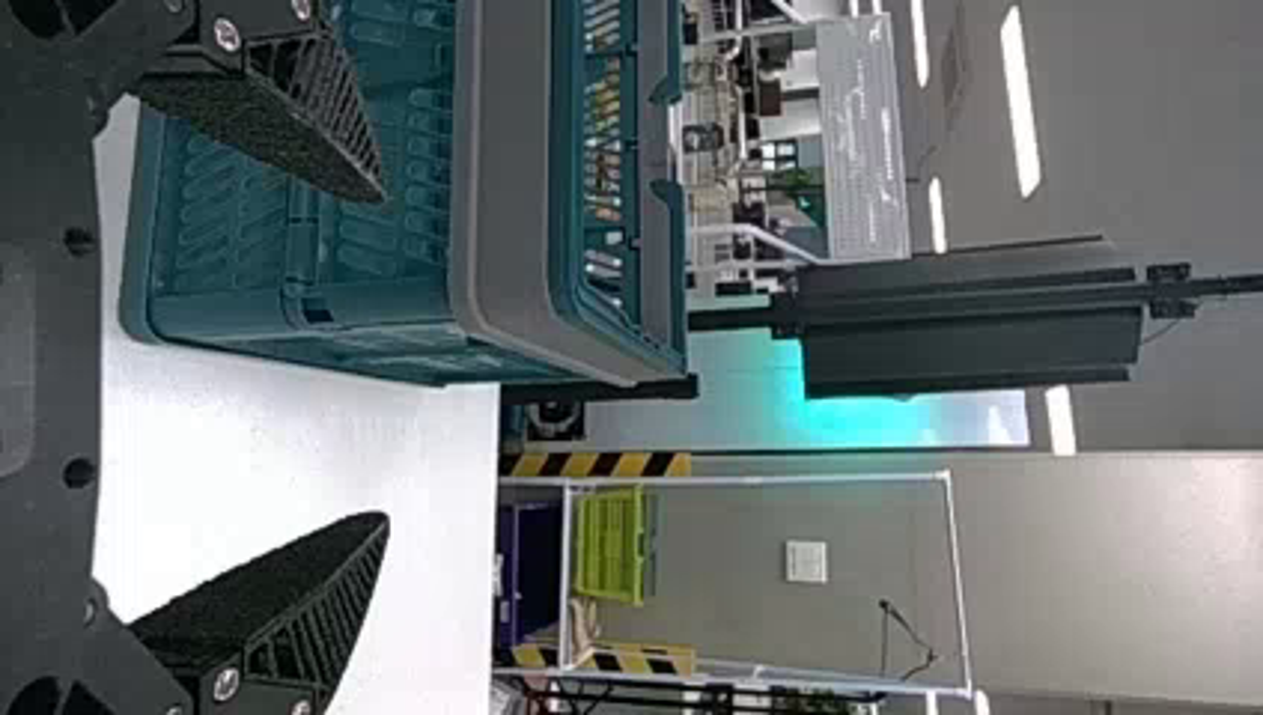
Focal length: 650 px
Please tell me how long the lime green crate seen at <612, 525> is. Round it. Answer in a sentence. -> It's about 32 centimeters long.
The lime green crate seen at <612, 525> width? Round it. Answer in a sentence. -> I'd say 21 centimeters.
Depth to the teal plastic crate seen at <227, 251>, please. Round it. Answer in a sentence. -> That's 33 centimeters.
